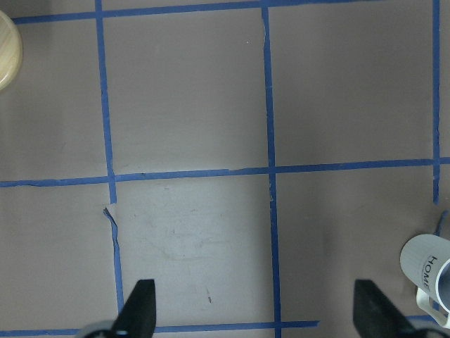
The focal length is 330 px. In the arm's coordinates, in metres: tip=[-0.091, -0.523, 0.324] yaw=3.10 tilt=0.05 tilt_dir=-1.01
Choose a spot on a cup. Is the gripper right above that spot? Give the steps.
Cup: pixel (425, 253)
Going straight down, the gripper lands at: (241, 194)
Offset right in the picture ~ 0.249 m
Offset up in the picture ~ -0.078 m
Picture right, in the arm's axes = (cos(yaw), sin(yaw)) = (cos(3.10), sin(3.10)) = (-0.999, 0.042)
Picture up, in the arm's axes = (-sin(yaw), cos(yaw)) = (-0.042, -0.999)
Move = offset right * picture right + offset up * picture up = 0.249 * (-0.999, 0.042) + (-0.078) * (-0.042, -0.999) = (-0.245, 0.088) m
New position = tip + move = (-0.091, -0.523) + (-0.245, 0.088) = (-0.336, -0.435) m
Length of the move = sqrt((-0.245)**2 + 0.088**2) = 0.260 m
Lined up (within 0.02 m)? 0.260 >= 0.02, so no
